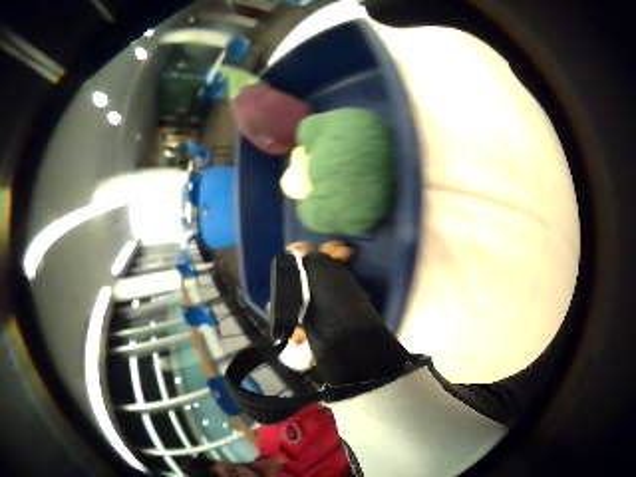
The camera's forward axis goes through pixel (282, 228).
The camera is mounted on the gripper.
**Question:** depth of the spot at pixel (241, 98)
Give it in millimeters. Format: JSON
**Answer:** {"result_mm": 172}

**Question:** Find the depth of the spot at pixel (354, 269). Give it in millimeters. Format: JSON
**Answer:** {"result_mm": 194}

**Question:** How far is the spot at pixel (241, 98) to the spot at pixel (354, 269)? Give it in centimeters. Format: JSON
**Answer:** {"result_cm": 28.8}

